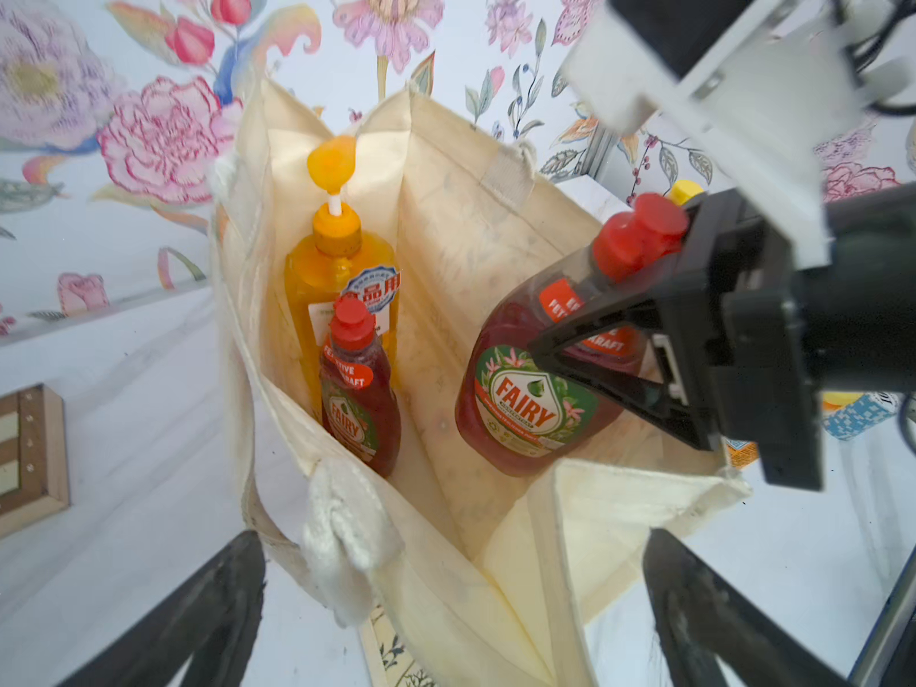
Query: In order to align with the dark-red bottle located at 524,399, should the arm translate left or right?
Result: right
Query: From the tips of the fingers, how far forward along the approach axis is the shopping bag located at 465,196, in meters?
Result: around 0.231 meters
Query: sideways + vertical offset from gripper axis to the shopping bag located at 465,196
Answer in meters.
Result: right: 0.007 meters, up: 0.045 meters
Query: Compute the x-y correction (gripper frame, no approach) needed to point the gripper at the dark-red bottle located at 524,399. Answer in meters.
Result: right: 0.038 meters, down: 0.040 meters
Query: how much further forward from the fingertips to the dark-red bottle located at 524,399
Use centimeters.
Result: around 11.5 centimeters
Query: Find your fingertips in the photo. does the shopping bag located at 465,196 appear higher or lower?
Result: higher
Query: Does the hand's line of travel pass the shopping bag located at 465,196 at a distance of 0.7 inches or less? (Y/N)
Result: N
